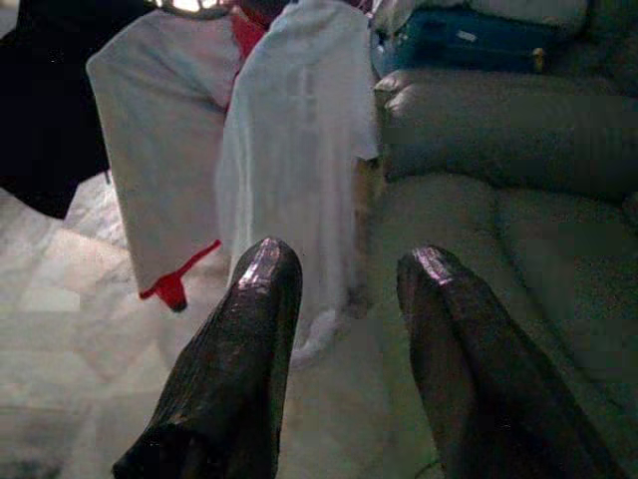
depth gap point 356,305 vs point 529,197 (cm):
31.9
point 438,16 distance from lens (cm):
101.8
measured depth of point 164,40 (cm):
61.0
